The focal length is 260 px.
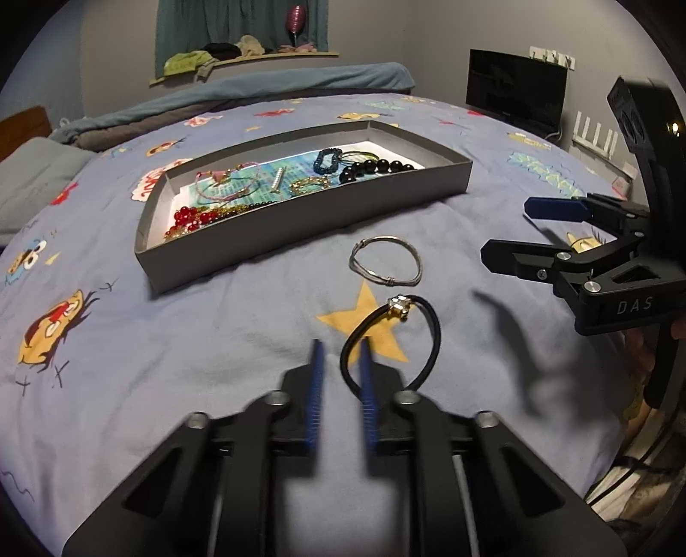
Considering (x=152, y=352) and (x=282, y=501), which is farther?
(x=152, y=352)

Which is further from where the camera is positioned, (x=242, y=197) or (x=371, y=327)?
(x=242, y=197)

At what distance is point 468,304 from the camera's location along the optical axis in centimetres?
14.0

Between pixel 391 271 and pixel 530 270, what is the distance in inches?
3.21

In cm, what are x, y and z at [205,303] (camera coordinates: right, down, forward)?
(-8.0, 1.2, 14.0)

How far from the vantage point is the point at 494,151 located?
0.369 m

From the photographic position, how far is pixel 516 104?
1.026 m

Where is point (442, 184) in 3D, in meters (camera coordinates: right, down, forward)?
(0.089, -0.089, 0.213)

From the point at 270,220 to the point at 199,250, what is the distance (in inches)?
1.96

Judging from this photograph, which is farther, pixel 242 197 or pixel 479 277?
pixel 242 197

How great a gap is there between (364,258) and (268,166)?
0.682ft

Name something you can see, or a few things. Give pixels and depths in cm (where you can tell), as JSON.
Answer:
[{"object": "dark screen", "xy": [515, 90], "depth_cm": 97.9}, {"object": "silver bangle", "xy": [418, 261]}, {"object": "black band", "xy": [434, 339]}, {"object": "grey tray", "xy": [300, 223], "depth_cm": 17.2}]

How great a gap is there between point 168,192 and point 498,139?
636 mm

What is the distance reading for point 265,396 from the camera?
0.078 m

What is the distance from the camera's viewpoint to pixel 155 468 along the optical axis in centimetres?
4.3

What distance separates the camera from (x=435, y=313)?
134 millimetres

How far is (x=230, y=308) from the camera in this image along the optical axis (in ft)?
0.446

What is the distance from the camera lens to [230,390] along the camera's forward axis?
10.4 cm
